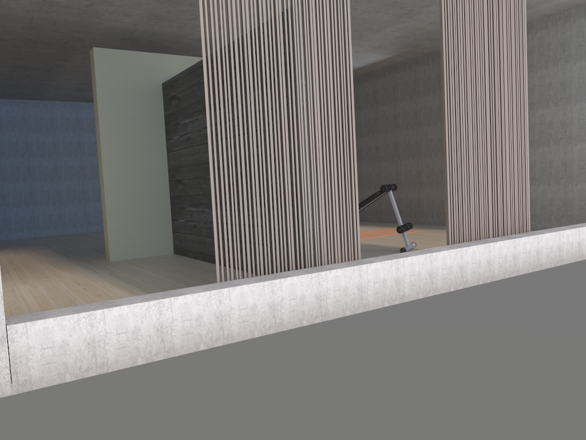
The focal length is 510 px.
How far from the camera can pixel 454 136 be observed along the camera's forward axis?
13.4 ft

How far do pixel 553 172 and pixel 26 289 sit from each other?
6.27 m

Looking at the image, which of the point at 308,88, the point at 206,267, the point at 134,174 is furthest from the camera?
the point at 134,174

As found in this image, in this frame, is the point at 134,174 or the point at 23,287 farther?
the point at 134,174

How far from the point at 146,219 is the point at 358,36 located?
375 cm

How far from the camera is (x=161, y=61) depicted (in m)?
6.34

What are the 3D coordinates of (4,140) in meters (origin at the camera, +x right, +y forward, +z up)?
(-5.69, 10.00, 1.57)

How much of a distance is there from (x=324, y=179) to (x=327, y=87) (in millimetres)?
607

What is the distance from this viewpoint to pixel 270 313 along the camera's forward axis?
2.95 meters

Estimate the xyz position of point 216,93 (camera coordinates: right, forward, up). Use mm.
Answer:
(-447, 2946, 732)

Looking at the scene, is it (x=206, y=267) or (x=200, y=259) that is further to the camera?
(x=200, y=259)

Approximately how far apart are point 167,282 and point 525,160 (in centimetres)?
340

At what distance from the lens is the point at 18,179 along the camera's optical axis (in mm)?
10160

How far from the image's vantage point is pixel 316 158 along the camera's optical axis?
3.36 metres

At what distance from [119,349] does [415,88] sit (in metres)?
7.23

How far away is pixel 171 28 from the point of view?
20.3 feet

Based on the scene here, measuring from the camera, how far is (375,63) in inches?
340

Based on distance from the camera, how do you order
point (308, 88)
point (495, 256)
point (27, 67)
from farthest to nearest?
point (27, 67), point (495, 256), point (308, 88)

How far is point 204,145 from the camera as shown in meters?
5.40

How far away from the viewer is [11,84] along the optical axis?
873cm

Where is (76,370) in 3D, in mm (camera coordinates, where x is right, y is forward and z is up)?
(-1015, 2384, -708)

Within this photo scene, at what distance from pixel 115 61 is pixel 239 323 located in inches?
174

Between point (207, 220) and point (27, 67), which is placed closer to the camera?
point (207, 220)
